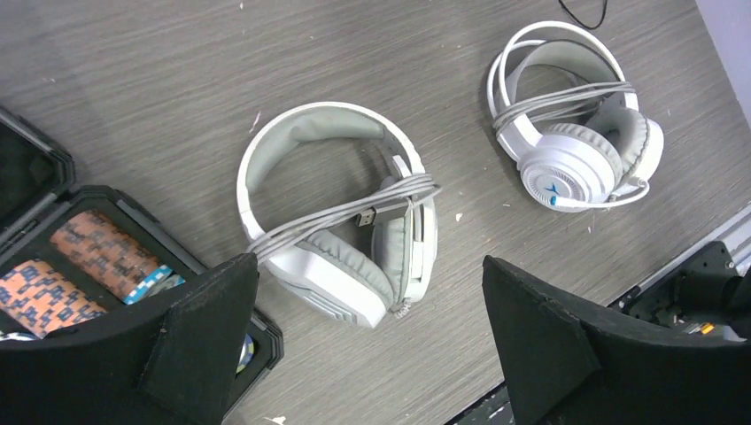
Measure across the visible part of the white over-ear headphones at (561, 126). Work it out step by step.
True span ≈ 16.6 cm
Opposite edges: (512, 159), (627, 83)
Span in the image = √((627 − 512)² + (159 − 83)²) = 138 px
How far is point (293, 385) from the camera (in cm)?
37.4
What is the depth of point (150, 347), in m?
0.08
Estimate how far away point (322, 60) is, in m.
0.41
